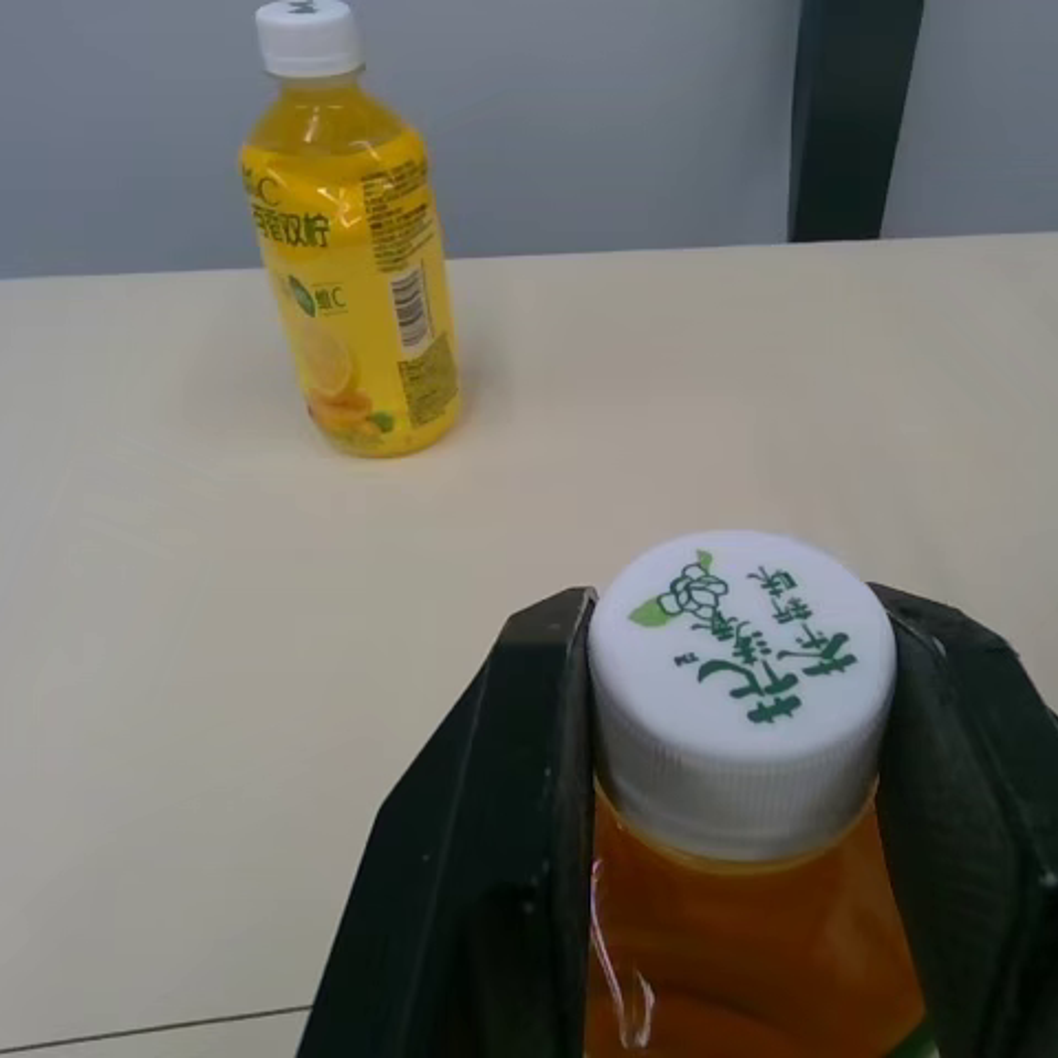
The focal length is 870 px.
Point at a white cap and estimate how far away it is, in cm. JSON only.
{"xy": [743, 655], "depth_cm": 8.2}
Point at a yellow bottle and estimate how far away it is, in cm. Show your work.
Pixel: (331, 164)
Edge pixels: (260, 247), (433, 204)
Size in pixels = √((433 − 260)² + (247 − 204)²) = 178 px
Real size ≈ 6.0 cm
Depth = focal length × real size / size in pixels = 870 × 6.0 / 178 = 29.3 cm
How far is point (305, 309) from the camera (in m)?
0.301
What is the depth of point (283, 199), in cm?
27.7
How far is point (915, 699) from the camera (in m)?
0.078
